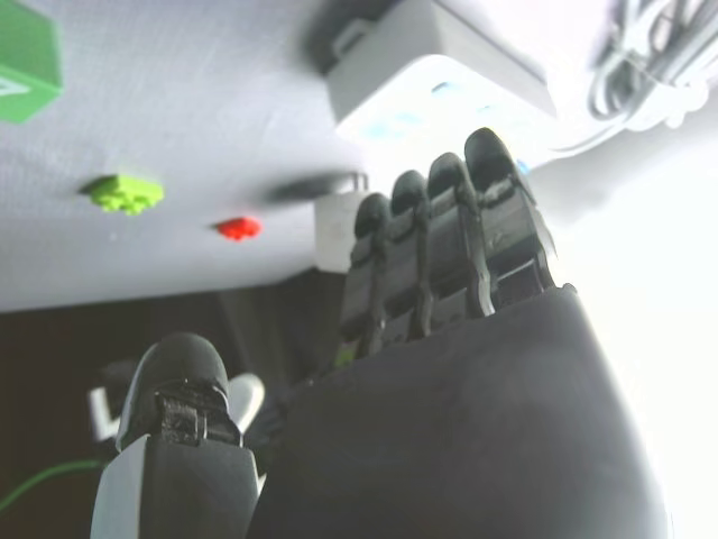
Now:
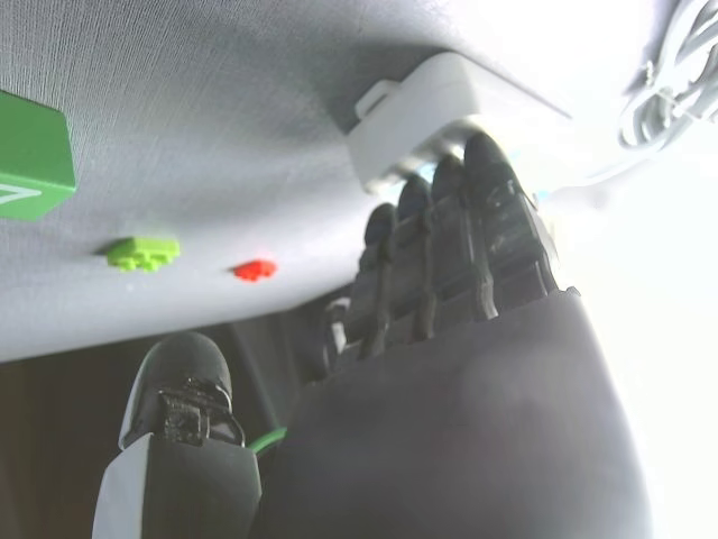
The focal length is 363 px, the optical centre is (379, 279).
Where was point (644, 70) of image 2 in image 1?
[611, 34]
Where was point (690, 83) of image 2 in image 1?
[656, 50]
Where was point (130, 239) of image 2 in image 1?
[114, 177]
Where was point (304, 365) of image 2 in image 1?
[288, 338]
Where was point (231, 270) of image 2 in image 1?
[215, 225]
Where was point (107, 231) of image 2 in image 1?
[92, 166]
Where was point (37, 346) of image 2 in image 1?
[19, 299]
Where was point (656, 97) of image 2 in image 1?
[625, 64]
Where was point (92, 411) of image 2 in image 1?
[73, 370]
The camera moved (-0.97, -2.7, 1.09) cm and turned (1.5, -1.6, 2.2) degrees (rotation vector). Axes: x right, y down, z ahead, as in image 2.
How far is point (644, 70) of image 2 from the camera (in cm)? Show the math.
Same point in image 1: (611, 34)
Lens distortion: small
Without the rotation = (611, 34) rotated by (-1.5, 1.6, -2.2) degrees = (612, 35)
Disparity in y = 35 - 70 = -35 px
Pixels from centre = 35 - 279 = -244 px
Depth = (focal length × move down - pixels from centre × move ahead) / disparity = (363 × (-2.7) - (-244) × 1.09) / (-35) = (-980.1 - (-265.96)) / (-35) = -714.14 / (-35) = 20.4 cm
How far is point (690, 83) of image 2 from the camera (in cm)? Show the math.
Same point in image 1: (656, 50)
Lens distortion: too large to triangulate
Depth ≈ 20.2 cm
